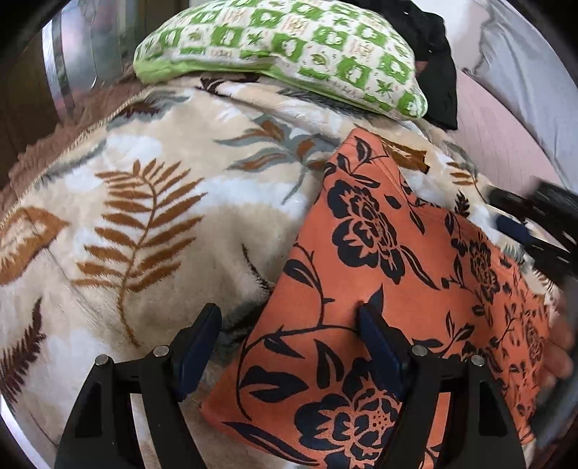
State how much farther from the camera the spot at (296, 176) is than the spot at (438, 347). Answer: Approx. 7.1 cm.
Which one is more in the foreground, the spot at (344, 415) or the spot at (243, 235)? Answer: The spot at (344, 415).
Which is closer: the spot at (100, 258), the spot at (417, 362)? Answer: The spot at (417, 362).
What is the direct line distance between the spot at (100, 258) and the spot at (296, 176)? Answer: Approx. 18.5 cm.
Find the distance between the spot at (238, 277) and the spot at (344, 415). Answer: Approx. 10.8 cm.
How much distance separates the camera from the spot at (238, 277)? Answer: Approx. 14.5 cm.
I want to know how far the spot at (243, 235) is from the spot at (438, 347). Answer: Approx. 17.2 cm.
